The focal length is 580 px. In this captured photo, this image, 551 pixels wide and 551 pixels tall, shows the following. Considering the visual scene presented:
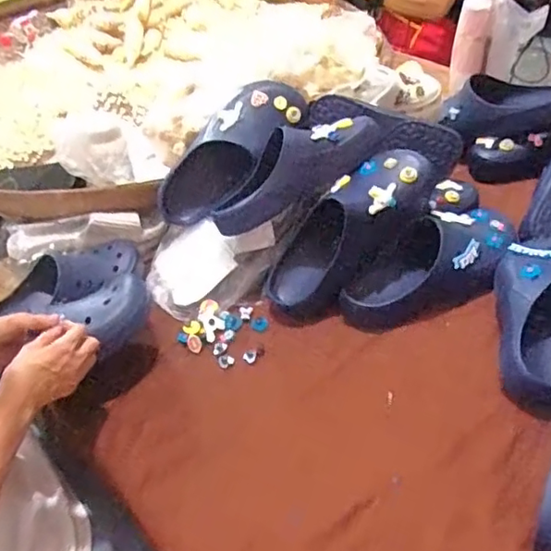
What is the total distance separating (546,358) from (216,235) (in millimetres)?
502

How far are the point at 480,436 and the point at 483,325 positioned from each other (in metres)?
0.181

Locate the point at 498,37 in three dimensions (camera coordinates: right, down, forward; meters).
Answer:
(0.419, -0.446, 1.094)

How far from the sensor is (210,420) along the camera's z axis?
2.531ft

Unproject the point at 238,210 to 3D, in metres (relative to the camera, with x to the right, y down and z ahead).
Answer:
(-0.055, -0.098, 0.880)

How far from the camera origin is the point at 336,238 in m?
0.839

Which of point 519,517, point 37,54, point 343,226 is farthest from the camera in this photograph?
point 37,54

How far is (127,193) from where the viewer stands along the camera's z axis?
989mm

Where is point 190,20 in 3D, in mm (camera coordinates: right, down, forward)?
(-229, -691, 1582)

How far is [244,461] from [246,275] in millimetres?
289

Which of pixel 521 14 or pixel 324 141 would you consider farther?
pixel 521 14

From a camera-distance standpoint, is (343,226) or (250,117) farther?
(250,117)

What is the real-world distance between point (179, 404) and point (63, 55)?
45.29 inches

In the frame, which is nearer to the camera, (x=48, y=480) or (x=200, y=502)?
(x=200, y=502)

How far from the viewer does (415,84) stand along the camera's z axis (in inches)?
40.99

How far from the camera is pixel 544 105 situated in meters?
1.026

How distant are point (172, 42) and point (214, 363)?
3.293ft

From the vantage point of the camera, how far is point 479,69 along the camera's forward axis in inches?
44.06

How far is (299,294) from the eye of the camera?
0.860m

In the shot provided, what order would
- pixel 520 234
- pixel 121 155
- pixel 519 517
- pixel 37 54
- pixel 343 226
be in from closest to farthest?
pixel 519 517
pixel 343 226
pixel 520 234
pixel 121 155
pixel 37 54

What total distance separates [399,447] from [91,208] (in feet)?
2.014

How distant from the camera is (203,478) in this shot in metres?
0.717

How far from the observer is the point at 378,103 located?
102.2 centimetres
